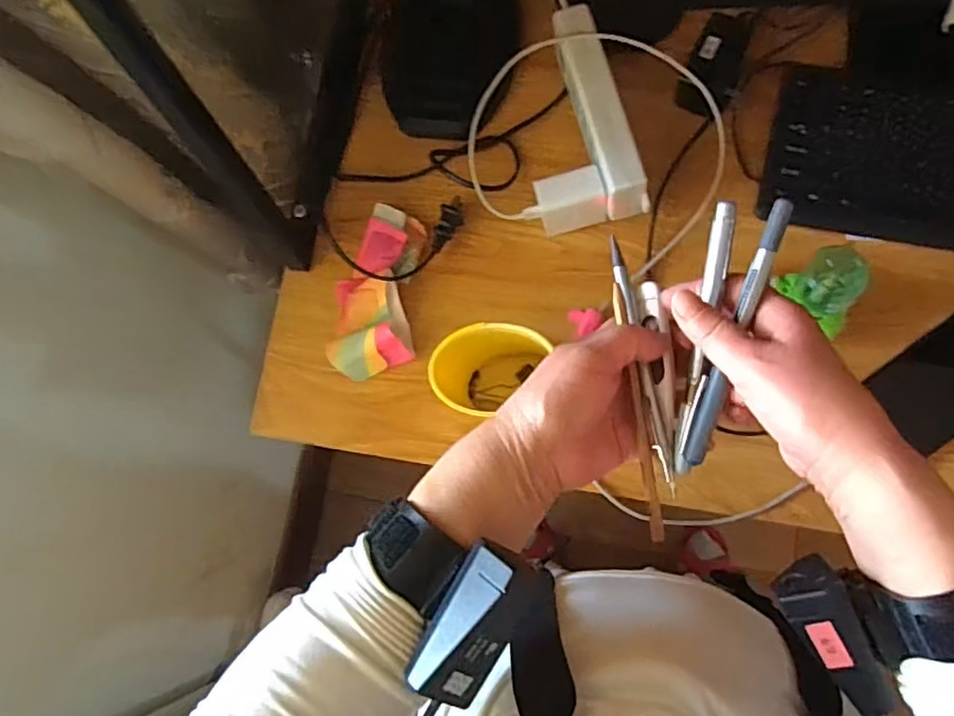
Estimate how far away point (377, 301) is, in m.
0.55
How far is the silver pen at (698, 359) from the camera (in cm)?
33.1
